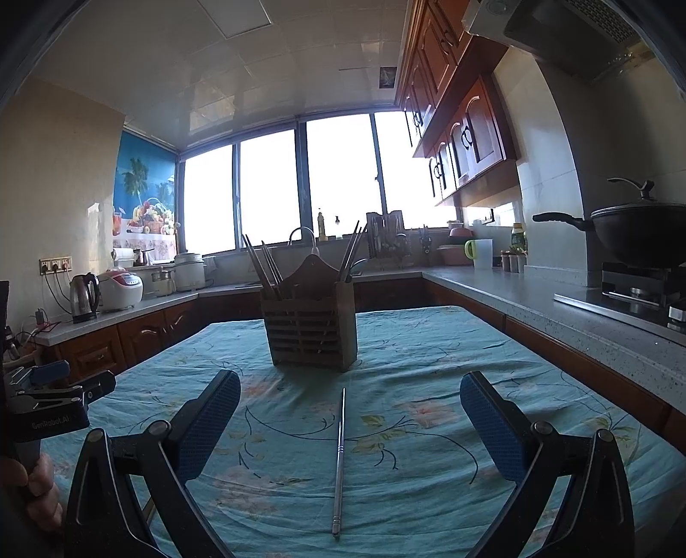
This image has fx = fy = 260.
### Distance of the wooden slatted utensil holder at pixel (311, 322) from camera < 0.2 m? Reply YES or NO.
NO

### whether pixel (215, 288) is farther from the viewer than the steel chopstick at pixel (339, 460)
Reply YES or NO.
YES

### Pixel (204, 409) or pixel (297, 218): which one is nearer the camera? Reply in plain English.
Looks like pixel (204, 409).

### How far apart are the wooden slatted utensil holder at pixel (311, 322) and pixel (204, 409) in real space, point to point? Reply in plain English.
I'd say 0.33 m.

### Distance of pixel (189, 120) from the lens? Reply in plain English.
I'd estimate 1.61 m.

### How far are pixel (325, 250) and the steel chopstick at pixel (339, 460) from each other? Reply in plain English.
Estimated: 1.84 m.

